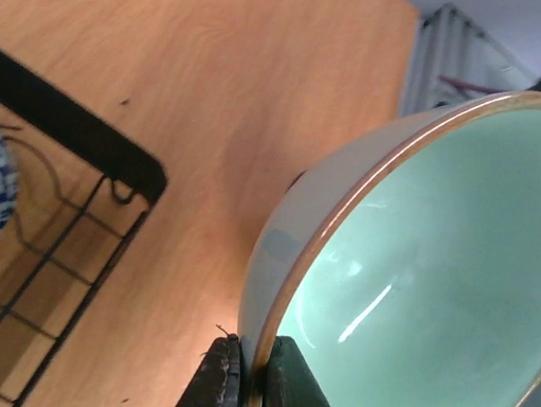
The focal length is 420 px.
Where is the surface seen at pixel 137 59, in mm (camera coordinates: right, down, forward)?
(-111, -119, 340)

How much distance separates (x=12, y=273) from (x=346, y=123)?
0.333 m

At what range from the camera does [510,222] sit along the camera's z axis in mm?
137

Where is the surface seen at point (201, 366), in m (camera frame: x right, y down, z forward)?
(-0.013, 0.030, 0.075)

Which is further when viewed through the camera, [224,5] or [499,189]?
[224,5]

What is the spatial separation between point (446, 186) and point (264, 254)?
73 mm

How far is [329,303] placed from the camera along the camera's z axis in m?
0.142

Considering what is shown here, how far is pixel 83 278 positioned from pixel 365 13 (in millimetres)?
463

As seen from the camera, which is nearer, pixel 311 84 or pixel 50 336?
pixel 50 336

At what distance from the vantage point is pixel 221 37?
15.56 inches

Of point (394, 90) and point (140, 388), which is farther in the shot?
point (394, 90)

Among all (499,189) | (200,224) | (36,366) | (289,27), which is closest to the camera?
(499,189)

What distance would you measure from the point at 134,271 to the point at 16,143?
11.7 cm

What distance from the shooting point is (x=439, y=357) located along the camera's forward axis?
148 mm

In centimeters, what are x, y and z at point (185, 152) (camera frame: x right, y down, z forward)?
(-6.8, -4.1, 33.2)

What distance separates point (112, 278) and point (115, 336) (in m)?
0.038

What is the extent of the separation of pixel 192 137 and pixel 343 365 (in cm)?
24.3

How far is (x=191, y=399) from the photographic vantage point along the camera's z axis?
62mm

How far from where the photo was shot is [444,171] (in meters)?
0.131

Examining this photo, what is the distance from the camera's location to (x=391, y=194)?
13.6 centimetres

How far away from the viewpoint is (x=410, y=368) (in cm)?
14.8

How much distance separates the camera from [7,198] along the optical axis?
0.726ft

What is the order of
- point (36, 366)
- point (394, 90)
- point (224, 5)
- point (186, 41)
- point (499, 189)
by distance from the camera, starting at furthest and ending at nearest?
point (394, 90)
point (224, 5)
point (186, 41)
point (36, 366)
point (499, 189)
